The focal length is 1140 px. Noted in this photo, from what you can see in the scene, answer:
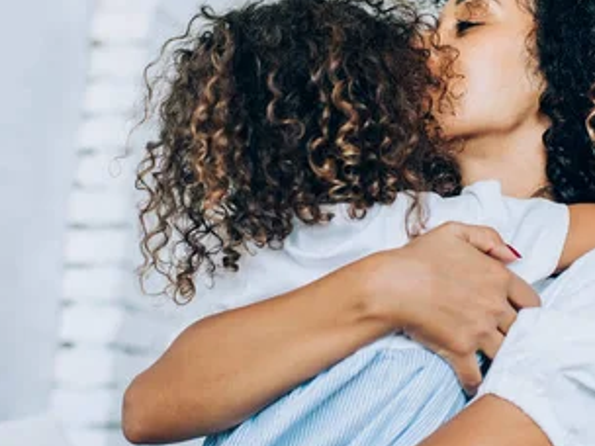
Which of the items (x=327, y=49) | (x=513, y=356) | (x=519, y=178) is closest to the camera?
(x=513, y=356)

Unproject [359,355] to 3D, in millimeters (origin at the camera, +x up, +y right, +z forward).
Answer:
(-126, 59, 1093)

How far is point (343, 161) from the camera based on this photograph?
47.7 inches

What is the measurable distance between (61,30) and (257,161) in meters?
1.71

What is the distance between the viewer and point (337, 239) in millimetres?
1229

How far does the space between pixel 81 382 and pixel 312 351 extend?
1859mm

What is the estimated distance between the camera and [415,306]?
106 centimetres

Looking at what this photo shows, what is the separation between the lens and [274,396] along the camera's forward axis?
109cm

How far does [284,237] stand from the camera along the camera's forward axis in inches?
49.0

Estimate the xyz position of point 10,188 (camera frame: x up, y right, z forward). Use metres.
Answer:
(0.08, -0.64, 2.65)

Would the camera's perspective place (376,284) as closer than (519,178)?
Yes

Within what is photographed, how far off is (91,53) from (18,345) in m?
0.75

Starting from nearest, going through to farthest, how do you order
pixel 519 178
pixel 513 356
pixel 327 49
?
pixel 513 356, pixel 327 49, pixel 519 178

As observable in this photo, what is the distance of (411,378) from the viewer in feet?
3.59

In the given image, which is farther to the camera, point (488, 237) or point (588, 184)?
point (588, 184)

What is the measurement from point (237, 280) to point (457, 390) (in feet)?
1.01

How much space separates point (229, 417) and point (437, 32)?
57 centimetres

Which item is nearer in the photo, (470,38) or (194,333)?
(194,333)

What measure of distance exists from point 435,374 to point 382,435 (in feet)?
0.26

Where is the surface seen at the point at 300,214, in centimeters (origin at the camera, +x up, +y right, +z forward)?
(1, 0, 120)

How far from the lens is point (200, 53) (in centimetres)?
130

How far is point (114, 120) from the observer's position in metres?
2.89

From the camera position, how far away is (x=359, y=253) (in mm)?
1209
